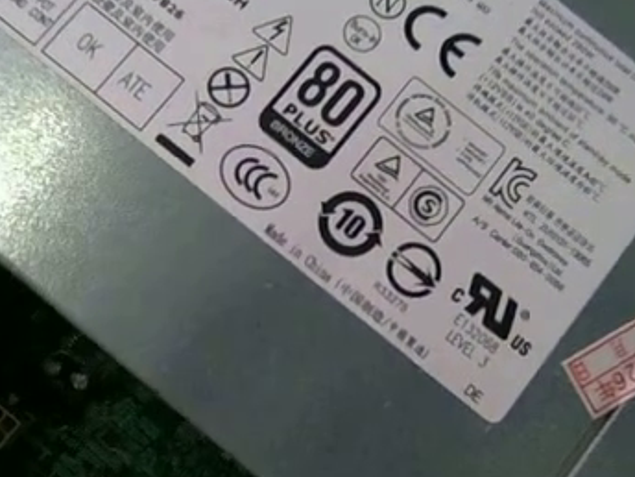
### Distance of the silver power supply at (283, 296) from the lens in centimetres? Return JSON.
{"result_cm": 7.6}

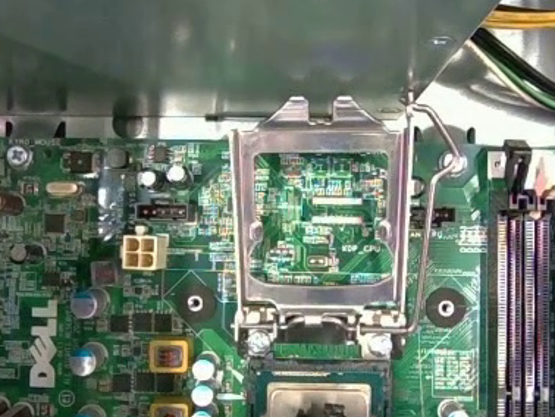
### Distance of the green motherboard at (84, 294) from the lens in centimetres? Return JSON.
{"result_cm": 17.0}

